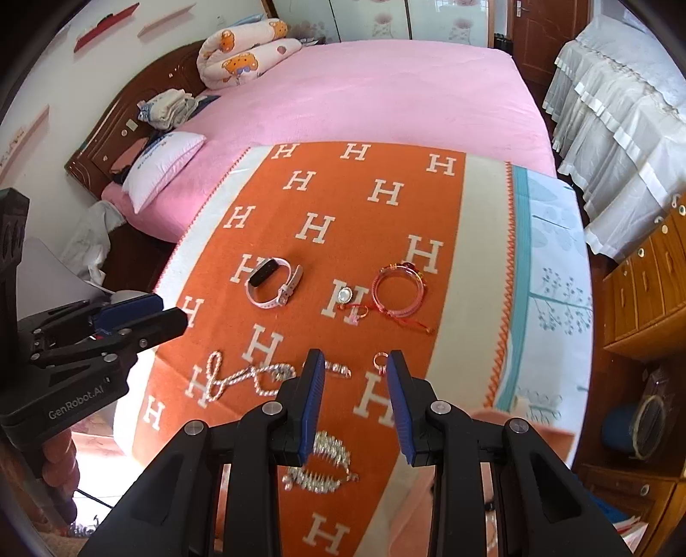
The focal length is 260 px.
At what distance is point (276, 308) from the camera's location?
1.046 ft

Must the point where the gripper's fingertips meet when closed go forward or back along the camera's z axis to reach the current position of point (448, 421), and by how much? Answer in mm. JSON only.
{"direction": "back", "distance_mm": 58}

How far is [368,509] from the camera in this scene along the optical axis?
0.677 feet

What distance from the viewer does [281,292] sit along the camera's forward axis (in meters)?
0.31

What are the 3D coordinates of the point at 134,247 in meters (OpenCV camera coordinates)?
(-1.197, -0.261, 1.047)

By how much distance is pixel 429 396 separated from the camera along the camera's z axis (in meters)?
0.09

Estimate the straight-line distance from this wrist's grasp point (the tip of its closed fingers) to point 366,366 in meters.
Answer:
0.15

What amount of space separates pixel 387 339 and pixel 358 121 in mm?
699

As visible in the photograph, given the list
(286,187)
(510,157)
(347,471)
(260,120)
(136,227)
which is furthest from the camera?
(136,227)

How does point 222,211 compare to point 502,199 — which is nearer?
point 502,199

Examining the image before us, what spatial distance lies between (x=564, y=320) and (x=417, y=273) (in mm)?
200

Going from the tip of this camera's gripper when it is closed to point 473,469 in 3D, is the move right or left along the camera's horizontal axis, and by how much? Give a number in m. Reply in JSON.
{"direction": "right", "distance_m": 0.030}

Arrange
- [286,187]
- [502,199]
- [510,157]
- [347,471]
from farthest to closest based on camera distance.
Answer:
[510,157], [286,187], [502,199], [347,471]

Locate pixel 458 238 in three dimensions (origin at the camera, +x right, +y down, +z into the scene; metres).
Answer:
(0.133, -0.071, 0.311)

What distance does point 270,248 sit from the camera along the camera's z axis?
359 millimetres

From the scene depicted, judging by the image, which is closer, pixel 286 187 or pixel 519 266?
pixel 519 266

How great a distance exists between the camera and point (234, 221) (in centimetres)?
40.1

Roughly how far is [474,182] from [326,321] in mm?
297

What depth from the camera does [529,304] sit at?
0.862 feet

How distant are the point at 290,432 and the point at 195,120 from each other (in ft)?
5.50

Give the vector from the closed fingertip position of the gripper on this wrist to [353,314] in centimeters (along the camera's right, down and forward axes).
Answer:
(-0.2, -1.4, 16.8)

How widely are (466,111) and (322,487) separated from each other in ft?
3.19

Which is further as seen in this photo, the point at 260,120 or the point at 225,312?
the point at 260,120

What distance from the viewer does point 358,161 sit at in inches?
15.86

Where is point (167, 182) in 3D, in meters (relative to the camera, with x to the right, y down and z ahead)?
(-0.726, -0.436, 0.764)

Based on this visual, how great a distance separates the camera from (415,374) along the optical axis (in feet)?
0.85

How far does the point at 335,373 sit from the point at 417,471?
0.453ft
